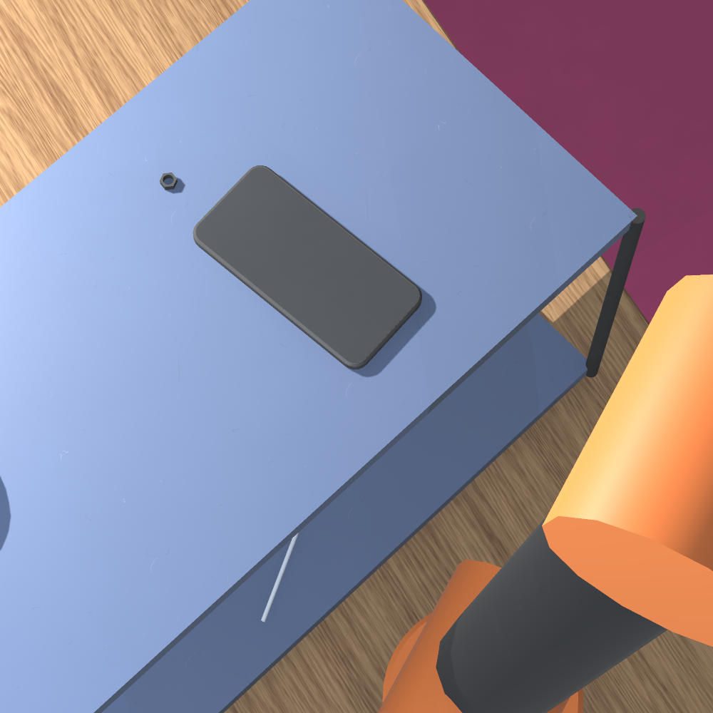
**Question:** please estimate depth for the nut at x=168, y=176
Use centimeters. Just the number.
**Answer:** 137

**Question:** Of the two, the spot at x=249, y=659 and the phone at x=307, y=267, which one is farther back?
**Answer:** spot at x=249, y=659

**Question:** What is the distance between the camera and the spot at x=468, y=25, in centimeters? Just the number.
**Answer:** 253

**Question:** Kindly provide the distance between the nut at x=168, y=176 and the phone at x=307, y=267. Use centimeters. Just the number.
**Answer:** 11

